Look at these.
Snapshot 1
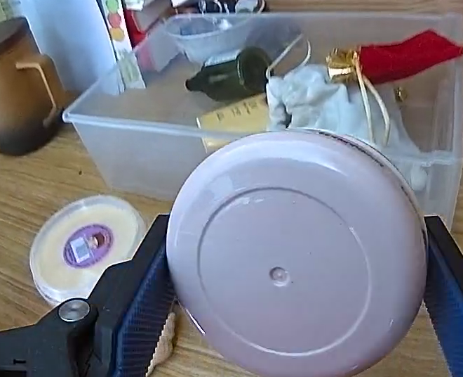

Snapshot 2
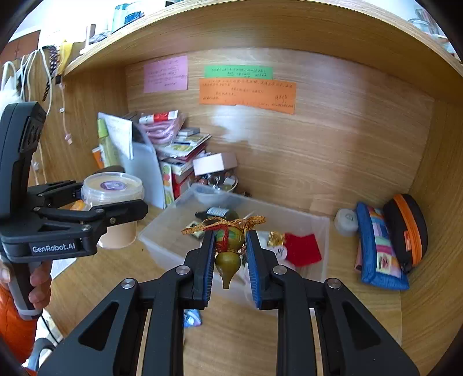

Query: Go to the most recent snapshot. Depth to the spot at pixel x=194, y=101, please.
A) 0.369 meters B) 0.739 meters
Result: A
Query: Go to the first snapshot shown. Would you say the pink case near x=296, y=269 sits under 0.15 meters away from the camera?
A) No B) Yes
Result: B
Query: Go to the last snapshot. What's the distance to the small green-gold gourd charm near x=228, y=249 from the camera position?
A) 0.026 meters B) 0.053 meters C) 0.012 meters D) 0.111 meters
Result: D
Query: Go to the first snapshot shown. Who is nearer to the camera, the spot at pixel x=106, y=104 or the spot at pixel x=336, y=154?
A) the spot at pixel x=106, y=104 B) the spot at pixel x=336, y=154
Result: B
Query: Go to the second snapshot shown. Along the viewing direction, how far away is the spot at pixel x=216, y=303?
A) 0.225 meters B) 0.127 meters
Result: A
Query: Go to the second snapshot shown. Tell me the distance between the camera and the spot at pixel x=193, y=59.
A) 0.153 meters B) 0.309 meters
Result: B
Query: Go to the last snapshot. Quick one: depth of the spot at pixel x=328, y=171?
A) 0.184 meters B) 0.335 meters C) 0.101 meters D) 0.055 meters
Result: B
